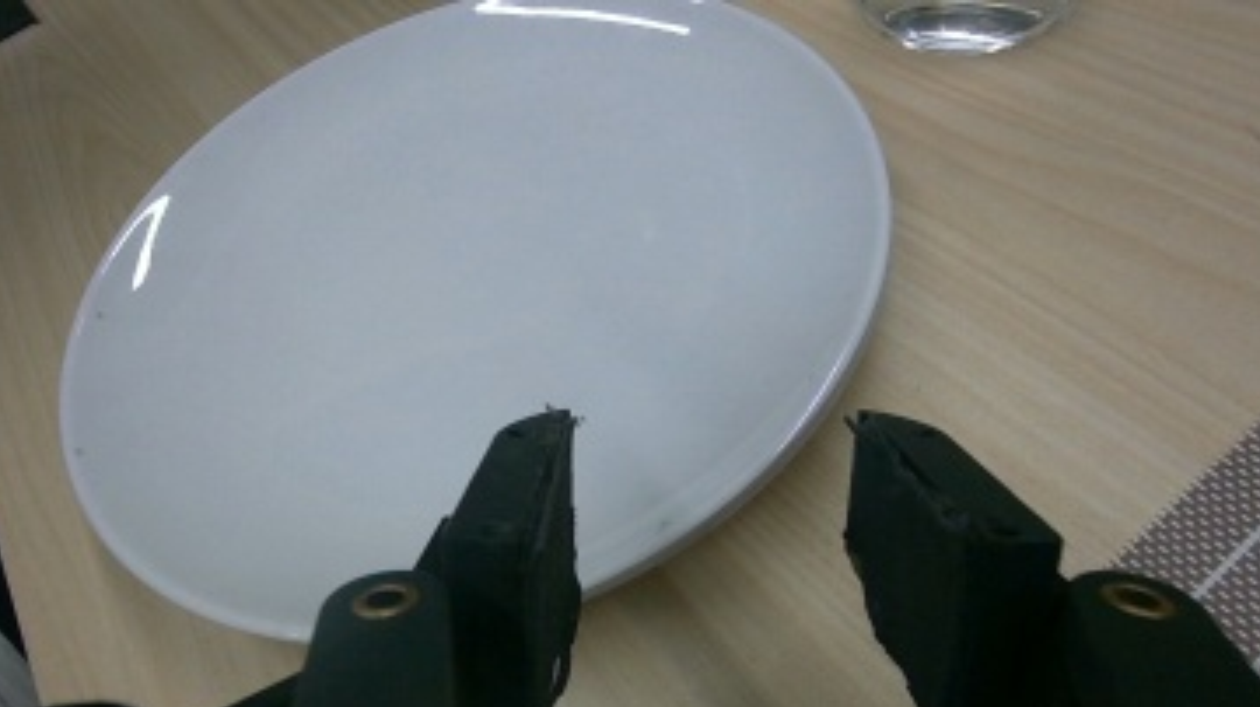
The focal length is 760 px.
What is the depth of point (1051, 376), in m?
0.160
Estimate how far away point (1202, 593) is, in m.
0.133
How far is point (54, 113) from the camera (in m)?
0.301
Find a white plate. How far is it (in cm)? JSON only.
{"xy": [540, 208], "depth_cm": 21.1}
